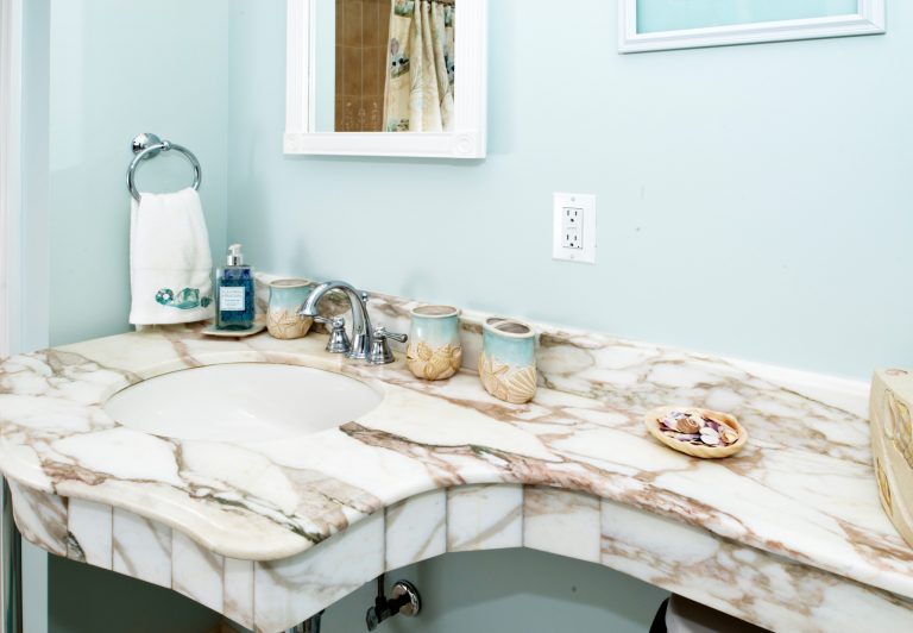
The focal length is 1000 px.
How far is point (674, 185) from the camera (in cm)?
147.6
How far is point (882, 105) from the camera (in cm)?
132.5
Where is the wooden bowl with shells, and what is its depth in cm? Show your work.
Location: (697, 431)
Endpoints: (643, 420), (747, 440)
Span in pixels = sqrt((747 - 643)**2 + (440 - 420)**2) = 106 px
True span ~ 14.6 cm
Distance = focal length * true span / span in pixels = 1000 * 14.6 / 106 = 137.7 cm
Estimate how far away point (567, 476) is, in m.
1.31
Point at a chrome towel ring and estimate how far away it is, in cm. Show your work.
Location: (153, 150)
Endpoints: (130, 163), (195, 157)
Span in pixels = sqrt((195 - 130)**2 + (163 - 157)**2) = 65 px
True span ~ 12.3 cm
Distance = focal length * true span / span in pixels = 1000 * 12.3 / 65 = 189.2 cm
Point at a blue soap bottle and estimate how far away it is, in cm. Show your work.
Location: (234, 293)
Endpoints: (233, 328), (235, 244)
Span in pixels = sqrt((235 - 233)**2 + (328 - 244)**2) = 84 px
True span ~ 15.7 cm
Distance = focal length * true span / span in pixels = 1000 * 15.7 / 84 = 186.9 cm
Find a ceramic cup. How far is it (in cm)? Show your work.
Location: (508, 359)
Endpoints: (501, 318), (515, 403)
Span in pixels = sqrt((515 - 501)**2 + (403 - 318)**2) = 86 px
True span ~ 13.2 cm
Distance = focal length * true span / span in pixels = 1000 * 13.2 / 86 = 153.5 cm
